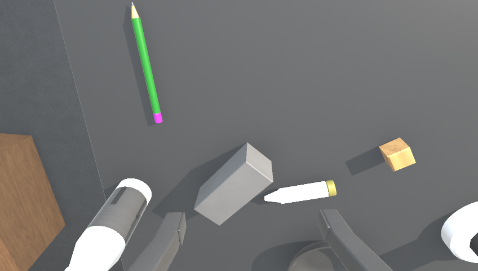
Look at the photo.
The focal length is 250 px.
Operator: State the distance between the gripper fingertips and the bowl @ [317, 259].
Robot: 0.258 m.
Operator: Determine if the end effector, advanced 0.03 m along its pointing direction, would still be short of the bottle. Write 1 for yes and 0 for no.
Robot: 1
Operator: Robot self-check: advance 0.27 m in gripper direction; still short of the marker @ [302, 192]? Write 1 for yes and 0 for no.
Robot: 0
